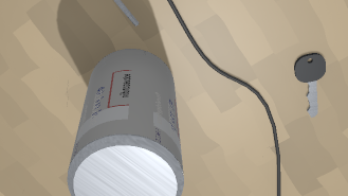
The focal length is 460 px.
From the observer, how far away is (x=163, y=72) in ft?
1.088

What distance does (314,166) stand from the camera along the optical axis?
409 millimetres

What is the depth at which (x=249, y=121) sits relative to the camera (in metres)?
0.383

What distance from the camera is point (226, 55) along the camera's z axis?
0.354 metres

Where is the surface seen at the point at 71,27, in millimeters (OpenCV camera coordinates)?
(-75, -52, 336)

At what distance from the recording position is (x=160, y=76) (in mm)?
320

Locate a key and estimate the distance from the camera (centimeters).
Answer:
(310, 76), 36.3 centimeters

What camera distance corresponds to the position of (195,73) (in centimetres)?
36.0

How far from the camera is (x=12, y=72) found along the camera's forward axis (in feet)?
1.154

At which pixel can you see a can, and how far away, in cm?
(127, 140), 24.3 cm

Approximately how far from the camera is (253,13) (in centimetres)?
33.9
